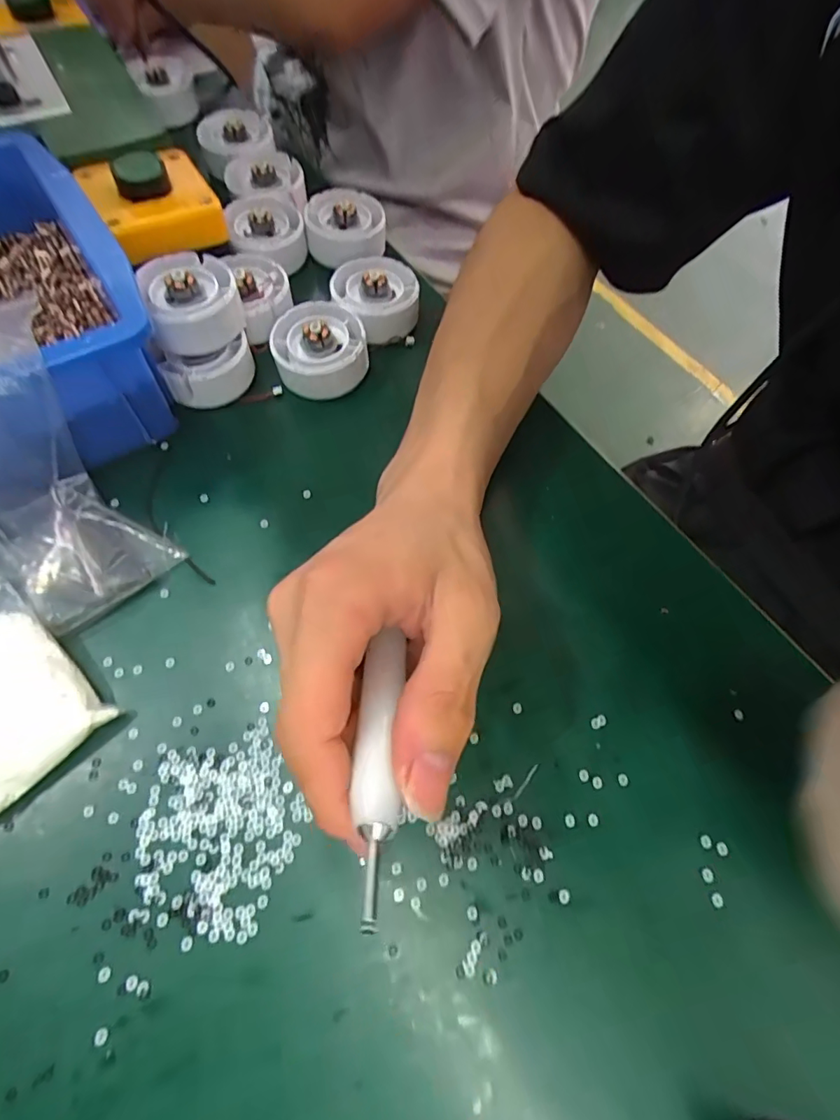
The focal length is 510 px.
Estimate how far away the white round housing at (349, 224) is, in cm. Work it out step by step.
Endpoints: (305, 229), (386, 229)
Actual span ≈ 5.5 cm
Span in pixels = 386 - 305 = 81 px
Distance = focal length * actual span / span in pixels = 510 * 5.5 / 81 = 34.6 cm
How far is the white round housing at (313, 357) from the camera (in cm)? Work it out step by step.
Endpoints: (270, 351), (368, 351)
Actual span ≈ 5.7 cm
Span in pixels = 368 - 270 = 98 px
Distance = focal length * actual span / span in pixels = 510 * 5.7 / 98 = 29.7 cm
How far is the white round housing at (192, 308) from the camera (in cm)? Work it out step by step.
Endpoints: (174, 254), (206, 357)
Actual span ≈ 5.9 cm
Span in pixels = sqrt((206 - 174)^2 + (357 - 254)^2) = 108 px
Distance = focal length * actual span / span in pixels = 510 * 5.9 / 108 = 27.9 cm
